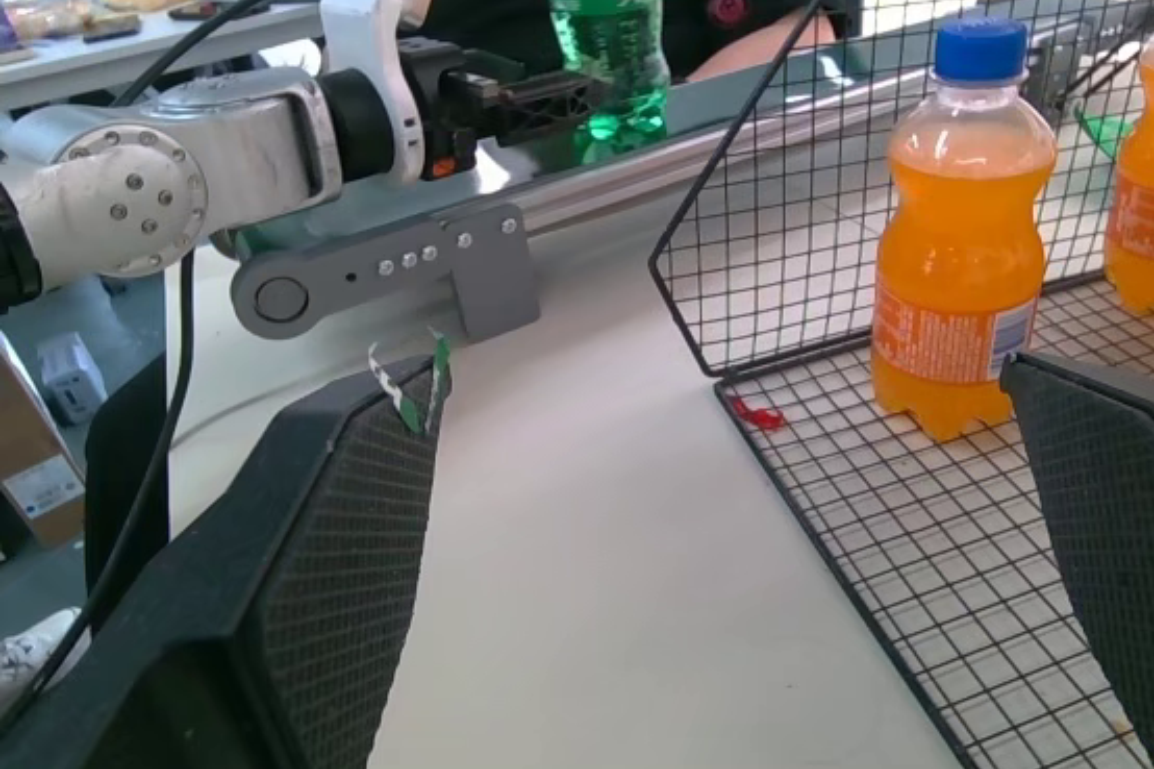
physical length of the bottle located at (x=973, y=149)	15.9 cm
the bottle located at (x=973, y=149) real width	5.2 cm
